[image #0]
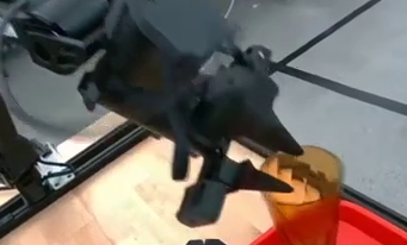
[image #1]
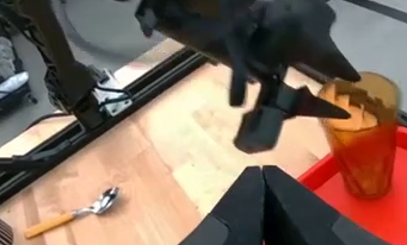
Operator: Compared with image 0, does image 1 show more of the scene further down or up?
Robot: Down.
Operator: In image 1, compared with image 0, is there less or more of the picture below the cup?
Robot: More.
